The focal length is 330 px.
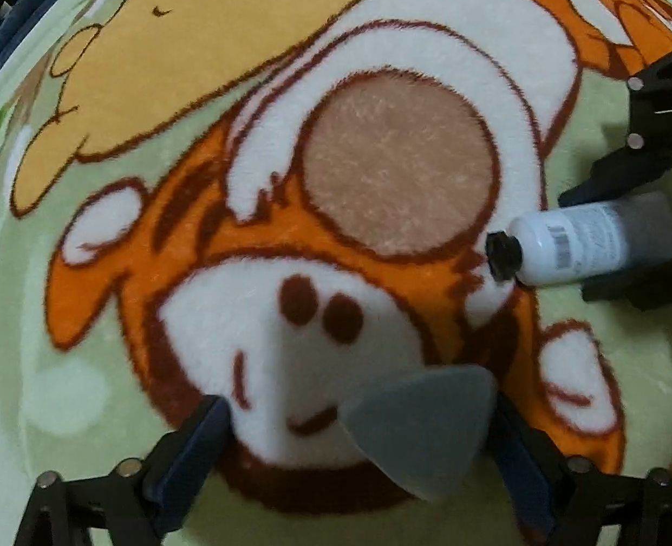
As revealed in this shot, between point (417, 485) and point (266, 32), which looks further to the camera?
point (266, 32)

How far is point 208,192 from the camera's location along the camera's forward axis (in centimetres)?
11.7

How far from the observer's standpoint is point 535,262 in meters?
0.09

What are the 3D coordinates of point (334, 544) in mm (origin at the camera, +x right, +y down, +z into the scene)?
(-2, 89, 84)

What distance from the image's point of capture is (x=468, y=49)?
116 mm

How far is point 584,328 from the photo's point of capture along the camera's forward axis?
0.294ft

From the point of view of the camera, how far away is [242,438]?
9.6cm

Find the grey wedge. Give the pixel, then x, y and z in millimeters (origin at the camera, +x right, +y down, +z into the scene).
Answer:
(418,429), at (21, 40, 77)

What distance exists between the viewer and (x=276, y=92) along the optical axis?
12.2cm

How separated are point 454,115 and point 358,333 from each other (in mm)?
88

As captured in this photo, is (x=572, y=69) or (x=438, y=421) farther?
(x=572, y=69)

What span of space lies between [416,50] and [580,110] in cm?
7.7

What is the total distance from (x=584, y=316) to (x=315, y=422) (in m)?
0.10

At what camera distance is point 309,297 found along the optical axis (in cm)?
10.4

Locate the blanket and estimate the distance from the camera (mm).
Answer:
(93, 402), 103 mm

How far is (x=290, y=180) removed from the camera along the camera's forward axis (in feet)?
0.37

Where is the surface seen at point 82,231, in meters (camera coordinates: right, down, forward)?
(-0.119, -0.023, 0.123)

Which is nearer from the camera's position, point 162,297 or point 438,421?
point 438,421

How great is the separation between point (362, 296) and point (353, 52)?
10.5 centimetres
